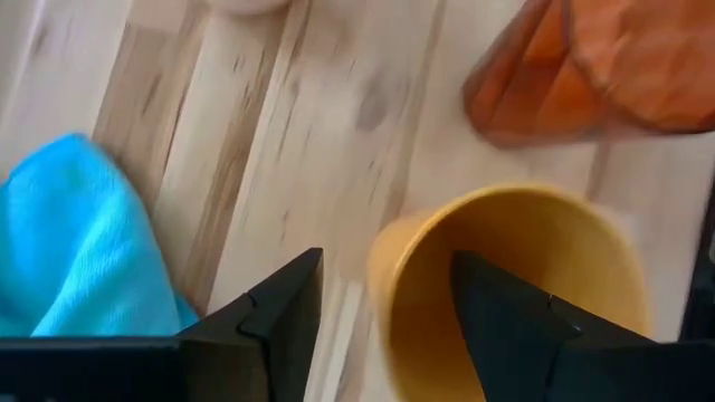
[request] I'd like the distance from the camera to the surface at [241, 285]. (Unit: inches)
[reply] It's about 8.6 in away.
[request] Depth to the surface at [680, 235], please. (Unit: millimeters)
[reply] Approximately 258 mm.
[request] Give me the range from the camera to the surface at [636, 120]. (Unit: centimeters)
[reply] 12.8 cm or so.
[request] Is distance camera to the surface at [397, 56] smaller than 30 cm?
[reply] yes
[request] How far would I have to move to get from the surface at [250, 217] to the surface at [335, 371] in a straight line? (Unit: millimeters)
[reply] They're about 109 mm apart.
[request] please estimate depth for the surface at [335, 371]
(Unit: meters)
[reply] 0.225 m from the camera.
